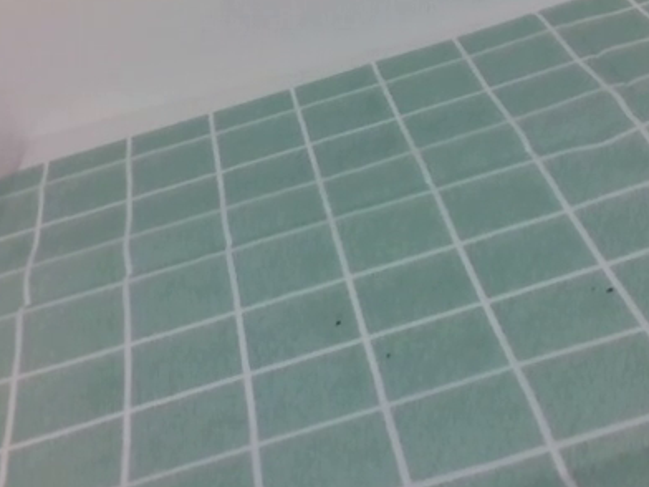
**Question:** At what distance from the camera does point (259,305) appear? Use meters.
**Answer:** 0.400 m

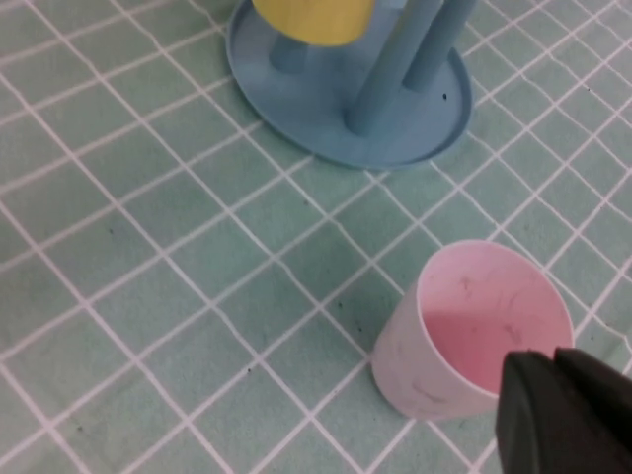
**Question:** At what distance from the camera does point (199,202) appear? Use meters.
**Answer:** 0.356 m

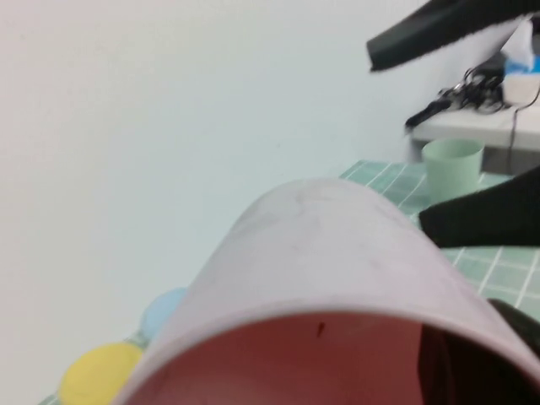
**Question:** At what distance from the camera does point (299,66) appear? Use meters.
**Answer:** 0.614 m

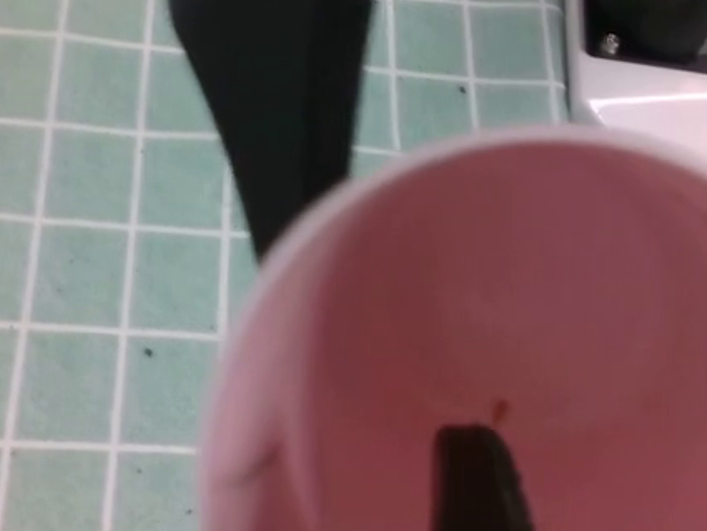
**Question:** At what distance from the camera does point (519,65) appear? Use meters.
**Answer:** 0.506 m

